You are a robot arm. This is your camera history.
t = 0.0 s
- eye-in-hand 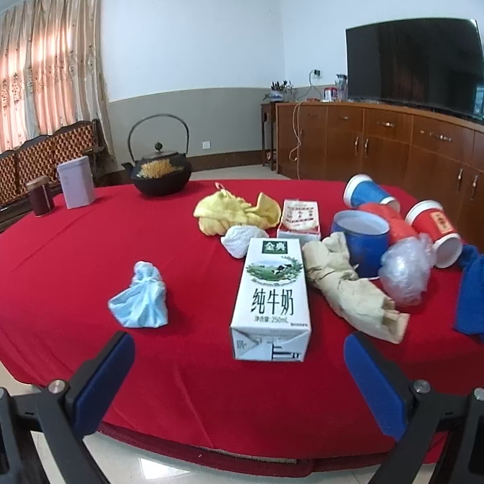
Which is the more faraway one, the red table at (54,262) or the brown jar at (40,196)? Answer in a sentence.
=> My answer is the brown jar.
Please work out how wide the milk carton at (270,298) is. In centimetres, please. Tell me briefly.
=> Around 5.3 cm, I'd say.
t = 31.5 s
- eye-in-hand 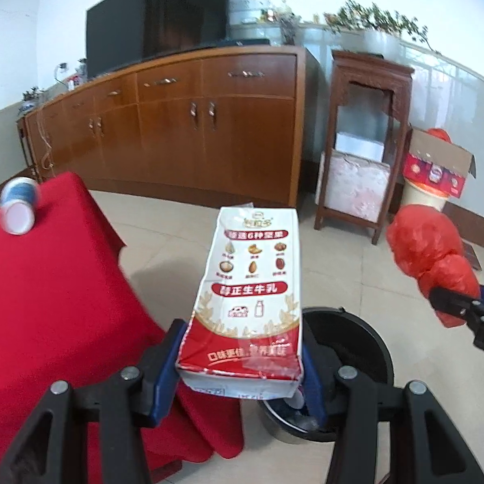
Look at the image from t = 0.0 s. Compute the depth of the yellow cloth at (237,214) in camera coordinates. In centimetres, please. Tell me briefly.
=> Roughly 32.4 cm from the viewpoint.
